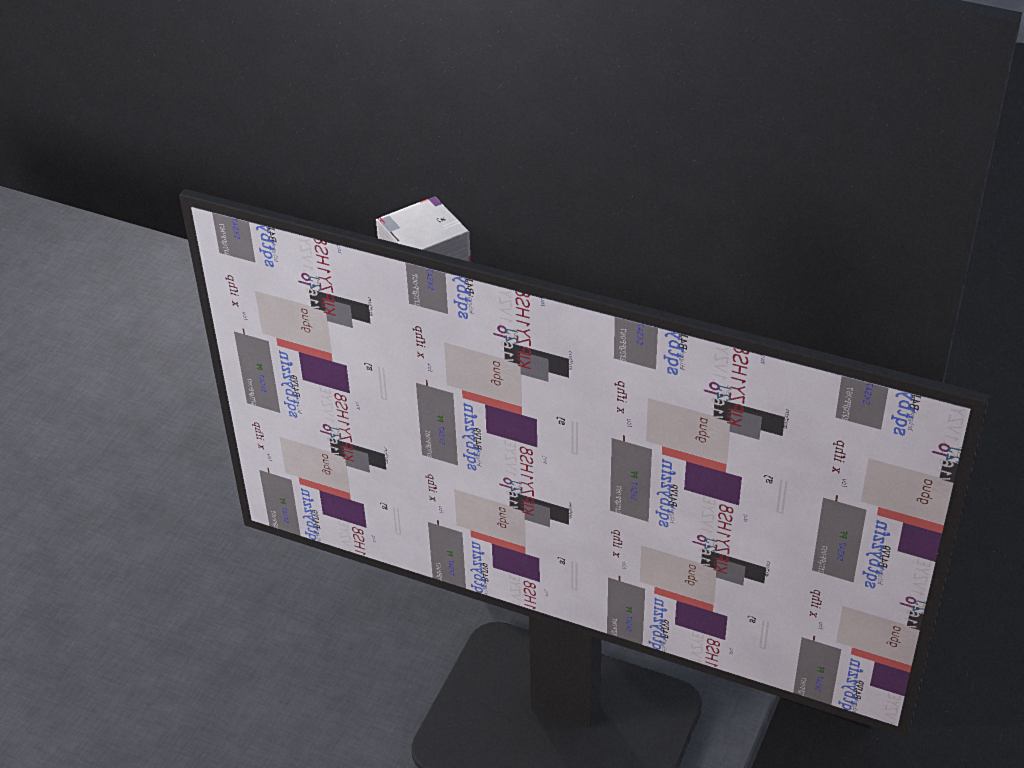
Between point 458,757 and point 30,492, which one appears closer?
point 458,757

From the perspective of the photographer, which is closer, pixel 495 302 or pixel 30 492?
pixel 495 302

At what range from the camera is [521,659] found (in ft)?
4.991

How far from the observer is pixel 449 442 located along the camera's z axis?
127.2 cm

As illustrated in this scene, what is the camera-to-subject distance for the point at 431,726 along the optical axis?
4.828 ft

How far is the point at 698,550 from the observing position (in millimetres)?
1239

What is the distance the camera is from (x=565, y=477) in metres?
1.245

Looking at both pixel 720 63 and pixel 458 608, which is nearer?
pixel 458 608

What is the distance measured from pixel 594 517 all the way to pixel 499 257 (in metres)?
1.045

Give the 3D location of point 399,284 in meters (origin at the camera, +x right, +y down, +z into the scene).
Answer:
(-0.078, -0.069, 1.180)

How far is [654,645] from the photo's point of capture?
4.382 ft

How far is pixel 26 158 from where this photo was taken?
2556 mm

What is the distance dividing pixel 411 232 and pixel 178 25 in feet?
2.406

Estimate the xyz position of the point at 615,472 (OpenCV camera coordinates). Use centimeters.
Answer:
(7.4, 6.4, 121.9)

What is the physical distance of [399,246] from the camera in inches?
45.77

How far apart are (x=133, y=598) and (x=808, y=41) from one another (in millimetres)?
926

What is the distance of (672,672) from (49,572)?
59.9 centimetres

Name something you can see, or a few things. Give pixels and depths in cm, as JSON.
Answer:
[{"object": "monitor", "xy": [584, 486], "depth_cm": 124.3}]
